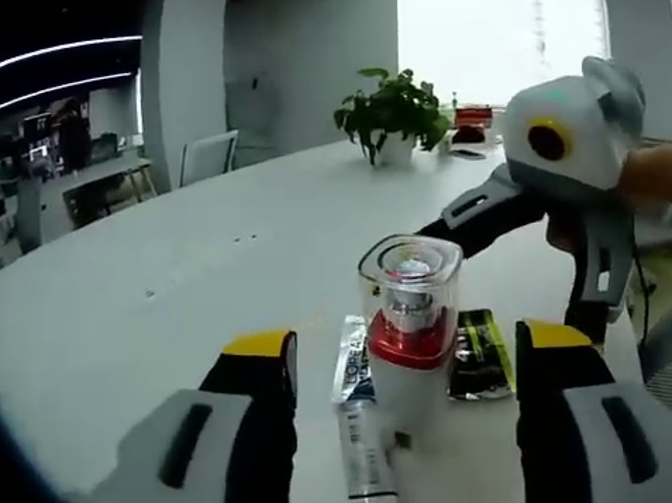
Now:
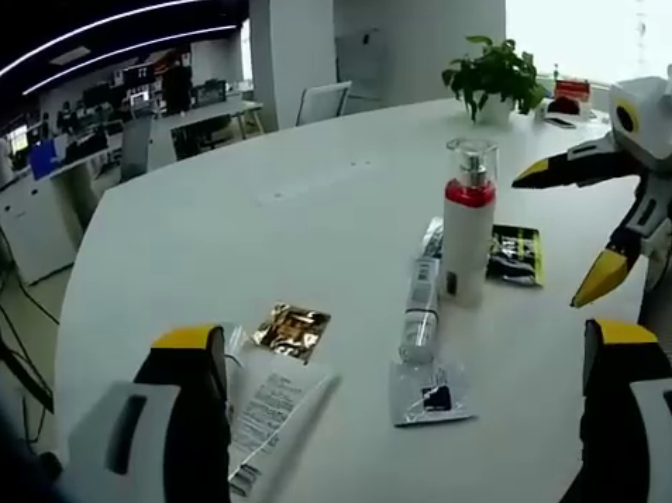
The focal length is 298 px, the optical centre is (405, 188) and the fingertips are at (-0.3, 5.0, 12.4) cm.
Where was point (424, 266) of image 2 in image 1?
[354, 419]
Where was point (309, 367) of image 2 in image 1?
out of view
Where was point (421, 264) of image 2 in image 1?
[349, 415]
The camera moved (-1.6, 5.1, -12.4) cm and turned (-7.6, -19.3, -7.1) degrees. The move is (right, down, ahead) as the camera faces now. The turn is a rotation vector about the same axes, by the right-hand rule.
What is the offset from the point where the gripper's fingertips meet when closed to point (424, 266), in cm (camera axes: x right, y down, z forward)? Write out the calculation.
In image 1: (354, 419)
Lens distortion: too large to triangulate
Depth ≈ 30.5 cm
Right of the camera ≈ 2.0 cm
Down from the camera ≈ 8.2 cm
From the fingertips = (right, down, depth) − fingertips = (2.0, 8.2, 30.5) − (-0.3, 5.0, 12.4) = (2.3, 3.2, 18.1) cm
Is that point where the fingertips would close? no
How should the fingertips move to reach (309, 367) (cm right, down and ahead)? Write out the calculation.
In image 1: out of view, so can't triangulate
Depth ≈ 20.8 cm
Right of the camera ≈ -8.1 cm
Down from the camera ≈ 15.0 cm
From the fingertips = (right, down, depth) − fingertips = (-8.1, 15.0, 20.8) − (-0.3, 5.0, 12.4) = (-7.8, 10.0, 8.4) cm
Is that point where the fingertips would close? no
